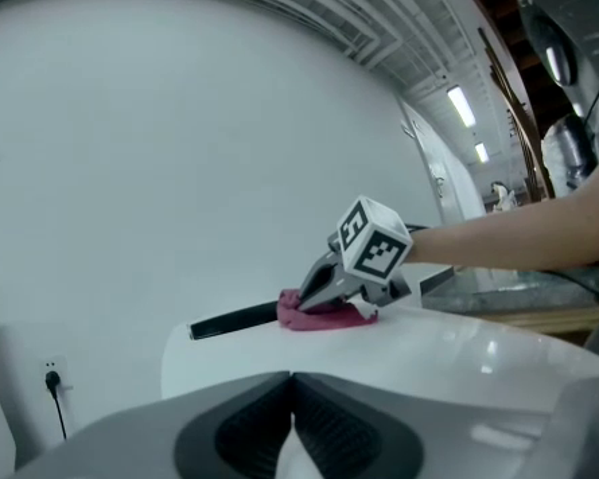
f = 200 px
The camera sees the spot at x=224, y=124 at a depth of 0.704 m.
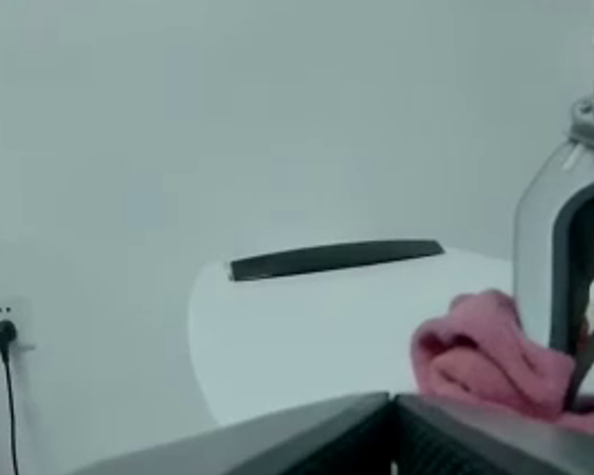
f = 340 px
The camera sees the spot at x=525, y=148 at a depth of 0.871 m.
